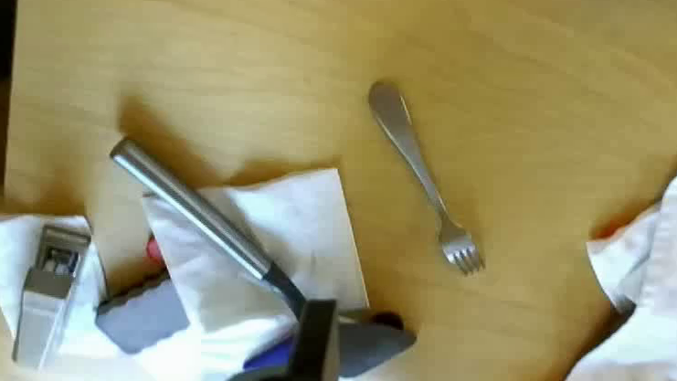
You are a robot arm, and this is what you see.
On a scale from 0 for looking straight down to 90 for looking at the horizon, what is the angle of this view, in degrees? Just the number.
33
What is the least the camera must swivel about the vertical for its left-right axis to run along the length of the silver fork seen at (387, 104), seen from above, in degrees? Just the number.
63
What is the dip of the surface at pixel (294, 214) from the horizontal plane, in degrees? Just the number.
5
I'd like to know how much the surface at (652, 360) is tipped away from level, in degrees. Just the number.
22
